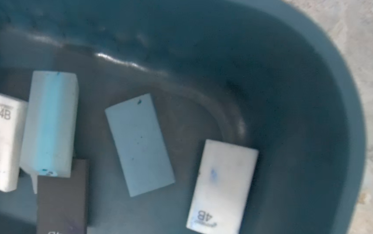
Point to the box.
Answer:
(295, 90)

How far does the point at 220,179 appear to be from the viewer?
0.498 feet

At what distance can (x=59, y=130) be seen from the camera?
0.121 metres

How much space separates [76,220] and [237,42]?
101mm

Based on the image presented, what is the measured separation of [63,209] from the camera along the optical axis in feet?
0.427

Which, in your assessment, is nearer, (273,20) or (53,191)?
(273,20)

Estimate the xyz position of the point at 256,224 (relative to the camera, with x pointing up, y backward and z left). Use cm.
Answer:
(-4.7, -14.4, -3.2)

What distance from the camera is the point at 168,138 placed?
16.0 centimetres

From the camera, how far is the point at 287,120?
13.5cm

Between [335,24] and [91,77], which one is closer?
[91,77]

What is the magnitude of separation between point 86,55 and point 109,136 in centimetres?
4.2

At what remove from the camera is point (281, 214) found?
130 millimetres

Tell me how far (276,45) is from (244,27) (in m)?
0.012

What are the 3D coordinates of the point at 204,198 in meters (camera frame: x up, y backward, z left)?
(-0.039, -0.151, -0.008)

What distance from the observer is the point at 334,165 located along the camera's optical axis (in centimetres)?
11.2

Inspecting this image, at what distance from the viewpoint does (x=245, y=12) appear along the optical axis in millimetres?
108

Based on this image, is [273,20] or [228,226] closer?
[273,20]

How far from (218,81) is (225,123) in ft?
0.068

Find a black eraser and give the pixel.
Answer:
(61,204)
